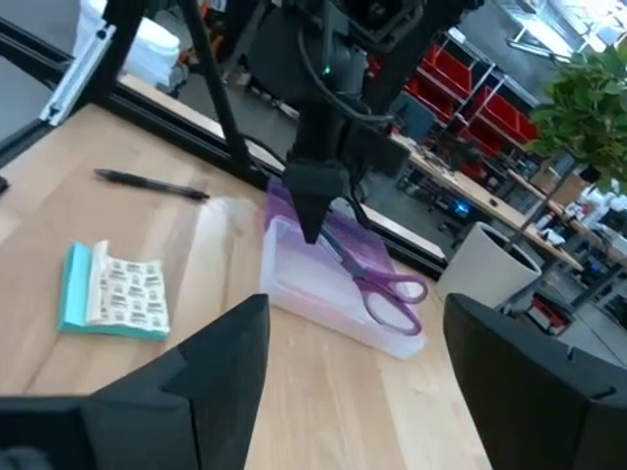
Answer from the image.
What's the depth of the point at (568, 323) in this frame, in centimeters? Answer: 343.7 cm or so.
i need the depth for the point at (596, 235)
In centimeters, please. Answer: I'd say 318.5 cm.
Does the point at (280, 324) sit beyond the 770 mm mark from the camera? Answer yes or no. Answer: no
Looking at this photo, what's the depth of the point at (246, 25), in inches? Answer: Depth: 139.3 in.
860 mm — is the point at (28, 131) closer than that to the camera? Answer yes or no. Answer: yes
